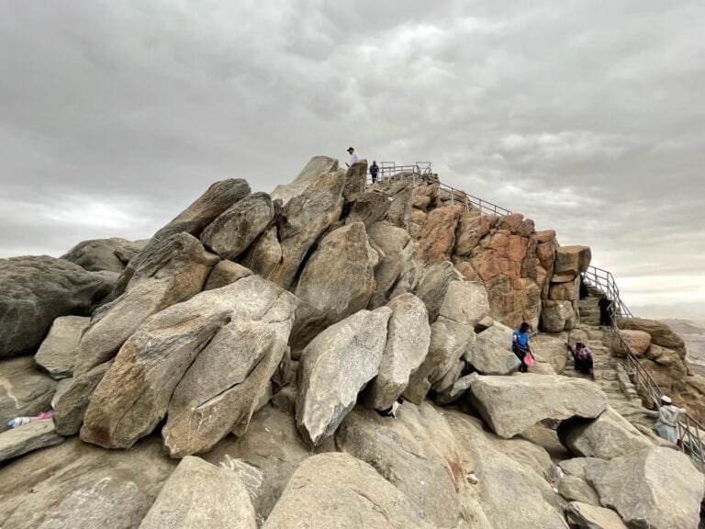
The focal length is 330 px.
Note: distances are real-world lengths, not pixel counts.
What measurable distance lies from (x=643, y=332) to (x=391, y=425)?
117 ft

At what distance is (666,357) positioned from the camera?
102ft

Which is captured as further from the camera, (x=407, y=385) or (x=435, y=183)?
(x=435, y=183)

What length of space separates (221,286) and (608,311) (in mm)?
42138

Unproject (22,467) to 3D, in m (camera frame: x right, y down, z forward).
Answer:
(-6.70, 4.13, 6.68)

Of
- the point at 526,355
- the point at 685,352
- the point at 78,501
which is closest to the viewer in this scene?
the point at 78,501

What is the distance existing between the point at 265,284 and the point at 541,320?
120 feet

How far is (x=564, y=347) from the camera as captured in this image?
3247 centimetres

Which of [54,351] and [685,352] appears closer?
[54,351]

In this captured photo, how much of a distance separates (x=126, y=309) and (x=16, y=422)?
391 centimetres

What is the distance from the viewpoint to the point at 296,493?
6199 millimetres

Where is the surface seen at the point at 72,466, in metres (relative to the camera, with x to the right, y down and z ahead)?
(-5.76, 4.14, 6.75)

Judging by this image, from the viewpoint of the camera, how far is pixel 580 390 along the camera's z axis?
13484 millimetres

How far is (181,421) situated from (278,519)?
11.1 ft

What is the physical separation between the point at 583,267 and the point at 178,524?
44.5 metres

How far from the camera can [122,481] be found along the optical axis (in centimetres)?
647

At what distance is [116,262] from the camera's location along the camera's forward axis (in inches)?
740

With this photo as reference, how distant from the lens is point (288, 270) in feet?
41.0

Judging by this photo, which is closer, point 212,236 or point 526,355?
point 212,236

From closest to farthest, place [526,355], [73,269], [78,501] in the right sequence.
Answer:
1. [78,501]
2. [73,269]
3. [526,355]

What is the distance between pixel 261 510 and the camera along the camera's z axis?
23.0ft

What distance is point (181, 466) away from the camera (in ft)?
21.1

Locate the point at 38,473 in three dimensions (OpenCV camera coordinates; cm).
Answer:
(-626, 416, 655)
